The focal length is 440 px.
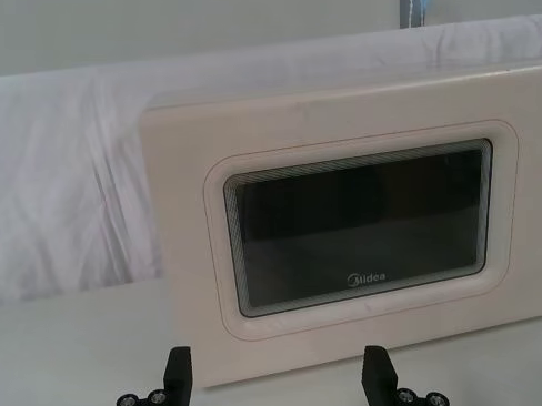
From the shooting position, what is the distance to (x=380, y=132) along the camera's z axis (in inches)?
13.59

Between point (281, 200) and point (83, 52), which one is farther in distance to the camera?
point (83, 52)

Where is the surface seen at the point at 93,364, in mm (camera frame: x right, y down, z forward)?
(-186, 170, 451)

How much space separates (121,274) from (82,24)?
0.480 m

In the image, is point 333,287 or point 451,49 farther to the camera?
point 451,49

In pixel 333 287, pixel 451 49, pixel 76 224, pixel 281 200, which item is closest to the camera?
pixel 281 200

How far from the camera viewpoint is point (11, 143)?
1.956 ft

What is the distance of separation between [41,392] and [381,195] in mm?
373

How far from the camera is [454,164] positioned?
37.4 cm

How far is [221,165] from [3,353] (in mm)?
366

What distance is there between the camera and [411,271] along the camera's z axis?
40.0 cm

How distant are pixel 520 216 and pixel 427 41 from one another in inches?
16.25

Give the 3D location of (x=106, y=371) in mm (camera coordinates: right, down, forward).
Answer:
(-169, 173, 440)

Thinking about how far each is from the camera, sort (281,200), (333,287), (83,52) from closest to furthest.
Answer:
(281,200)
(333,287)
(83,52)

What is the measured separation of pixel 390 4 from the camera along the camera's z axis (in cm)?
92.1

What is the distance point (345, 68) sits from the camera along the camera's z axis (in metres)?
0.681

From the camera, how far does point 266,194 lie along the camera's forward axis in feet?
1.125

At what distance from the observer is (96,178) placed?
631mm

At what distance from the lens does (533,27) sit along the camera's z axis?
75.3 cm

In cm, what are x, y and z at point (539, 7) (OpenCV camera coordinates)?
(58.3, -42.7, 98.3)

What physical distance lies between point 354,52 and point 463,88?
1.190ft

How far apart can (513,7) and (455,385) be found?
2.984ft

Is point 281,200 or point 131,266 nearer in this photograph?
point 281,200
